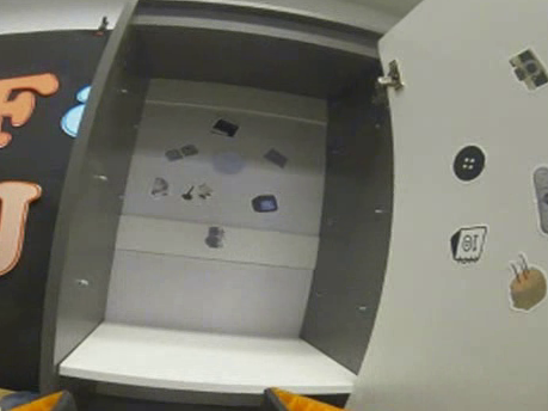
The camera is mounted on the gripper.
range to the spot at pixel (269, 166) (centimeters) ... 75.3
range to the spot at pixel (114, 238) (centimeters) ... 61.7
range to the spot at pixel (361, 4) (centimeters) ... 186.7
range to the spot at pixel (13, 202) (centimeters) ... 77.4
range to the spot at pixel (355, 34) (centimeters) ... 55.8
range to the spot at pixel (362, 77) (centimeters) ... 61.6
